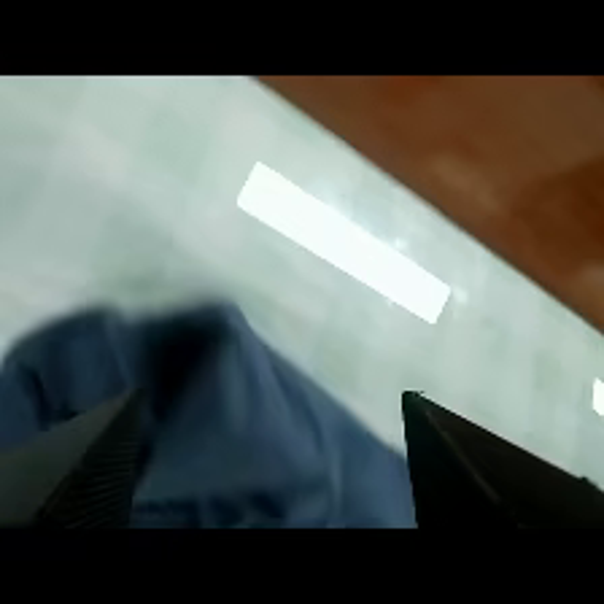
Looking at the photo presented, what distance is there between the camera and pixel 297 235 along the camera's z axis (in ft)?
1.41

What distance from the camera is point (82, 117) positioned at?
350 mm

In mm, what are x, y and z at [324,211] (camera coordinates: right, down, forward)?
(30, -70, 447)

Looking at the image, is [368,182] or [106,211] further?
[368,182]

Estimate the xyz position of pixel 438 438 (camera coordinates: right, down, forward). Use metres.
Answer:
(0.025, 0.020, 0.102)

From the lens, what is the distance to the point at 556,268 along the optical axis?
564 millimetres

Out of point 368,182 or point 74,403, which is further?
point 368,182

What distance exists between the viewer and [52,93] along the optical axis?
1.124 feet

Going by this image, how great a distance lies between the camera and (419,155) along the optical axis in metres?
0.47

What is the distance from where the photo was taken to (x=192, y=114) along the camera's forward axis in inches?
15.56

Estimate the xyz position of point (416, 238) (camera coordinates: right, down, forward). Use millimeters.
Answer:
(104, -57, 502)

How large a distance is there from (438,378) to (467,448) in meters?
0.40

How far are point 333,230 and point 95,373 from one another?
0.646 feet

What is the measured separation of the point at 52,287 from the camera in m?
0.32

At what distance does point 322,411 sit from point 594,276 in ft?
0.99

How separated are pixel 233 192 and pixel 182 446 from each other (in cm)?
15.8

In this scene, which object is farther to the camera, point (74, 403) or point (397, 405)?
point (397, 405)

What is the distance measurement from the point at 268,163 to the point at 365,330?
0.431 ft

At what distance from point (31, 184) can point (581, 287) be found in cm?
47.1

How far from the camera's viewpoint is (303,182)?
1.444ft

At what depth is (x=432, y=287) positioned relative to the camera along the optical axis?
502 mm
